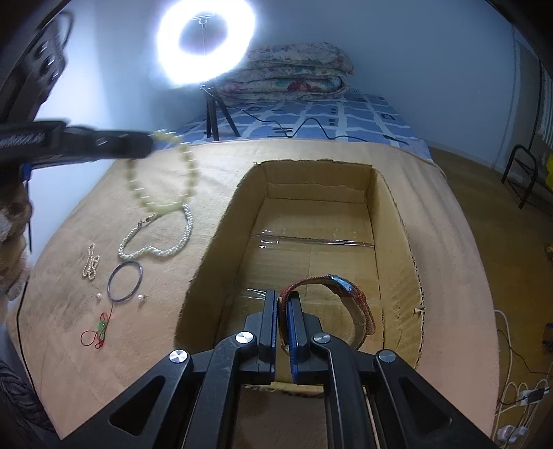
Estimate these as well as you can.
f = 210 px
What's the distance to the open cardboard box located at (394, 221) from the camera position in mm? about 193 millimetres
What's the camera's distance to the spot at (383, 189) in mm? about 229 millimetres
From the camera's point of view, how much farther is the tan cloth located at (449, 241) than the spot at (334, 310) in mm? about 43 millimetres
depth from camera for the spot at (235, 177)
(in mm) about 381 millimetres
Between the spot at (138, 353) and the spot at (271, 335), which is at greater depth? the spot at (138, 353)
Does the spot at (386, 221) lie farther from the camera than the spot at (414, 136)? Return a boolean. false
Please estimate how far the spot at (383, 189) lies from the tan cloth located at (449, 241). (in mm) about 136 millimetres
